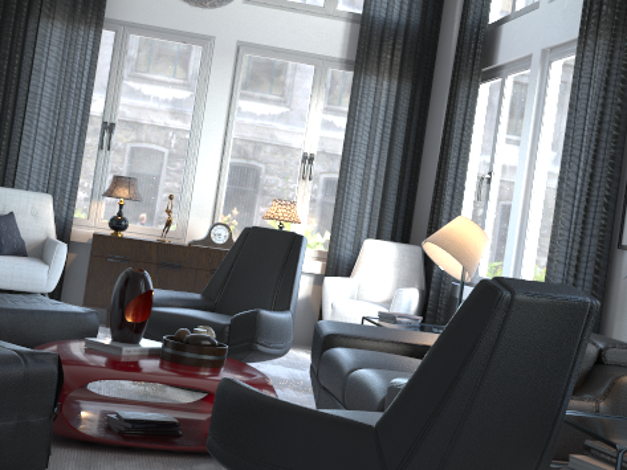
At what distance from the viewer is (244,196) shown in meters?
8.42

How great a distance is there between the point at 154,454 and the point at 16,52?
456cm

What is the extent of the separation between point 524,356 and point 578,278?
2.89 meters

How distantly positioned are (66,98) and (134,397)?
336cm

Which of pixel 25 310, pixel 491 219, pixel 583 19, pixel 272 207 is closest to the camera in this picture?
pixel 25 310

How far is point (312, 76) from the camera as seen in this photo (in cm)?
847

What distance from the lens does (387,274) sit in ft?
27.0

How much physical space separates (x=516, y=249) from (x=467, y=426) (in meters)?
4.23

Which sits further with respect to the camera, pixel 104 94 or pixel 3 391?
pixel 104 94

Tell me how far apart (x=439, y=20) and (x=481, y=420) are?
20.0 ft

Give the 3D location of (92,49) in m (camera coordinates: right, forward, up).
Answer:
(-1.51, 8.07, 1.27)

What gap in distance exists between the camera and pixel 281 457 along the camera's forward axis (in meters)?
2.88

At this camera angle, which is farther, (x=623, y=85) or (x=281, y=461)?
(x=623, y=85)

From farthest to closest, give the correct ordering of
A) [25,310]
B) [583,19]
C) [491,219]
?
[491,219]
[583,19]
[25,310]

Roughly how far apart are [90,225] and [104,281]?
0.61 m

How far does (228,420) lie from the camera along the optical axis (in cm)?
304

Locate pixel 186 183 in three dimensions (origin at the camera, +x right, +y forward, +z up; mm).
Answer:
(-893, 8327, 366)

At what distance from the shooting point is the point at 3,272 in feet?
24.1

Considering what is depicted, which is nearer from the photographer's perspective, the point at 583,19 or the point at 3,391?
the point at 3,391

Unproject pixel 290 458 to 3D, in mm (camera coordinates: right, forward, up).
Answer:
(-53, 2867, -541)

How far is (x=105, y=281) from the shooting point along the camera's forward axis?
778cm

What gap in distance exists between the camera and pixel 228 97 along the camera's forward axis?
27.4 feet

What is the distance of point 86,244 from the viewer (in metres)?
8.24
